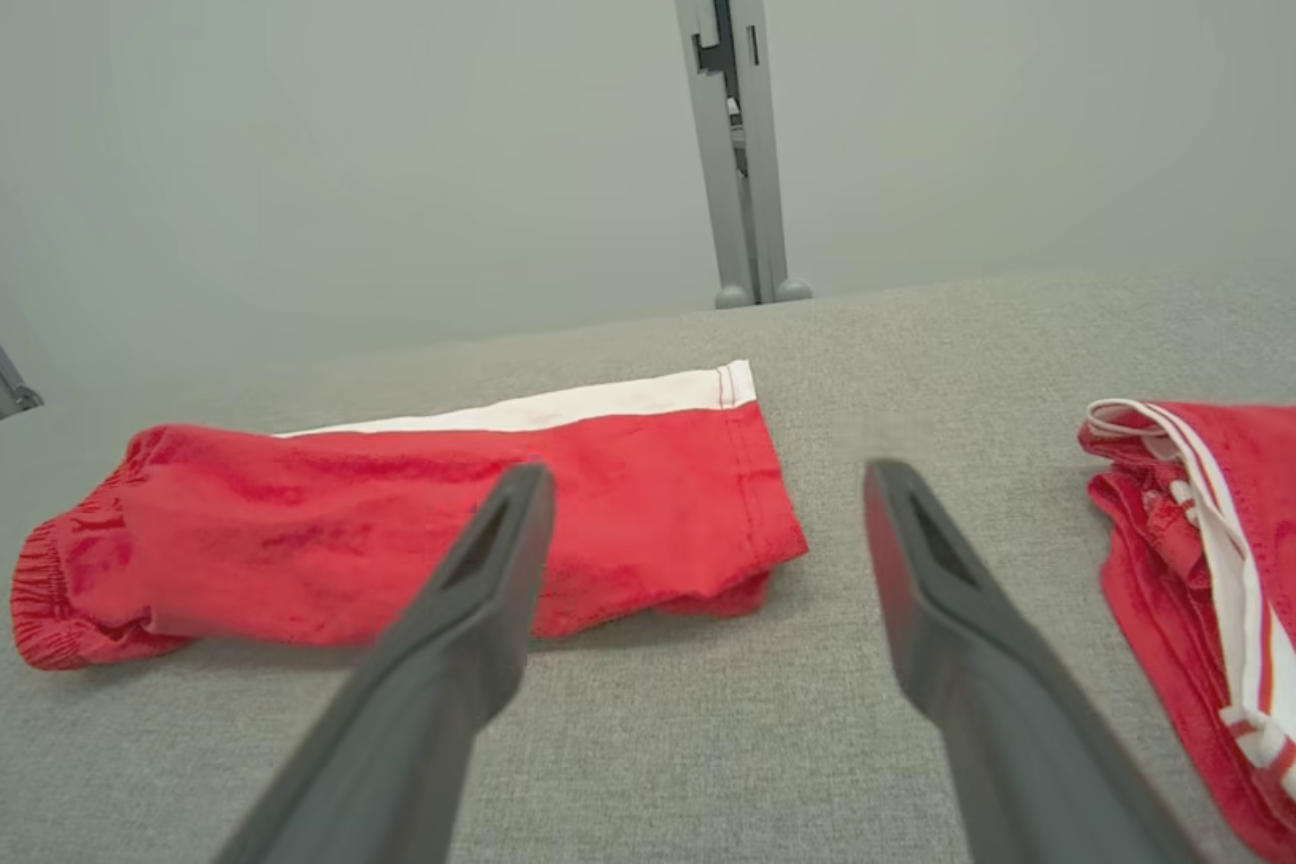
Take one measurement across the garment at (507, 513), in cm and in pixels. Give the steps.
True size ≈ 30.9 cm
Edges: (16, 569), (781, 483)
Size in the image = √((781 - 16)² + (569 - 483)²) = 770 px
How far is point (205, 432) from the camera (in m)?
0.339
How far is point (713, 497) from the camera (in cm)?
30.7
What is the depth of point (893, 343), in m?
0.424
